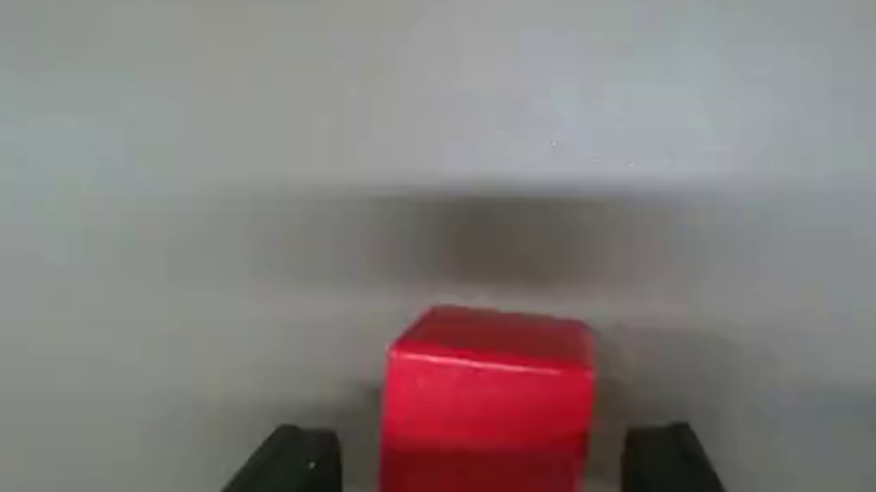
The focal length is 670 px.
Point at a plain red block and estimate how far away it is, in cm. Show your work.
Position in the image: (484, 429)
Endpoints: (380, 416), (587, 443)
Size in the image = √((587 - 380)² + (443 - 416)²) = 209 px
Actual size ≈ 4.9 cm
Depth = focal length × actual size / size in the image = 670 × 4.9 / 209 = 15.7 cm
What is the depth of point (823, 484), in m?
0.200
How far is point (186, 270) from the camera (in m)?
0.206
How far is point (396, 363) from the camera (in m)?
0.156
